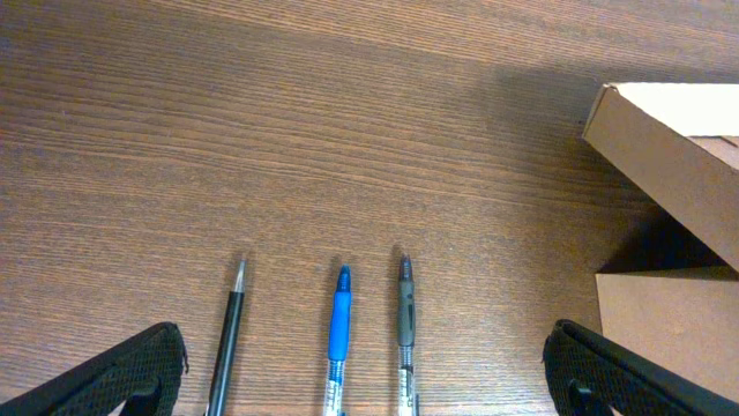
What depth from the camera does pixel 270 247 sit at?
0.789 ft

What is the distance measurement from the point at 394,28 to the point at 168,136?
17.4 cm

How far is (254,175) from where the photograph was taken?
9.66 inches

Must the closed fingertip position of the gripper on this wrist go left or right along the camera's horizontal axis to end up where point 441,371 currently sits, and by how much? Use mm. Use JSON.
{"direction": "right", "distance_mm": 47}

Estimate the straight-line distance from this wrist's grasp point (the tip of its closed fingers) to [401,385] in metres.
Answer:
0.17

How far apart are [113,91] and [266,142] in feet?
0.34

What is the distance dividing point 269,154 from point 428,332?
6.21 inches

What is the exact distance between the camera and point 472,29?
0.924 feet

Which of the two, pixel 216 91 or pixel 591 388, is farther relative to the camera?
pixel 216 91

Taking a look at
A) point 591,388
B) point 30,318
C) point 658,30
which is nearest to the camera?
point 591,388

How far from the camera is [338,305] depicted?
23.1 cm

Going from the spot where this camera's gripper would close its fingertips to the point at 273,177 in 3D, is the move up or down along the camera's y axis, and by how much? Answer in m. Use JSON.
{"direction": "up", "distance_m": 0.054}

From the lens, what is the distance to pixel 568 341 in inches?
3.36

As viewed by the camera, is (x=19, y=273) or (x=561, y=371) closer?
(x=561, y=371)

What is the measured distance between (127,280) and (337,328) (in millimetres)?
131

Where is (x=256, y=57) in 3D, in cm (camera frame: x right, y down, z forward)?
(-7.9, -10.4, 25.6)

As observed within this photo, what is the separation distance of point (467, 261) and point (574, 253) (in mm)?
81

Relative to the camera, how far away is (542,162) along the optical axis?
0.27 metres

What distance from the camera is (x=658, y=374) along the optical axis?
6.5 centimetres

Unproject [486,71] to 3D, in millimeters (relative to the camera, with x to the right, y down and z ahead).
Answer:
(86, -103, 278)

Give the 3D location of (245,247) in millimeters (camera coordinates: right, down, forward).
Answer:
(-80, 25, 238)

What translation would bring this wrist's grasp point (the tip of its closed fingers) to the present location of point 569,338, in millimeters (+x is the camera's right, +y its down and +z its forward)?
(46, -4, -10)

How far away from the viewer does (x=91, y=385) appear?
0.07 meters

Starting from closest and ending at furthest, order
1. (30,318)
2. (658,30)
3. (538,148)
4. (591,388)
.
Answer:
1. (591,388)
2. (30,318)
3. (538,148)
4. (658,30)

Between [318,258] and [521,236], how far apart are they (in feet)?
0.47

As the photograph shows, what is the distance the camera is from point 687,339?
20.6cm

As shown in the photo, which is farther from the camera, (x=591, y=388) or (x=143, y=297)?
(x=143, y=297)
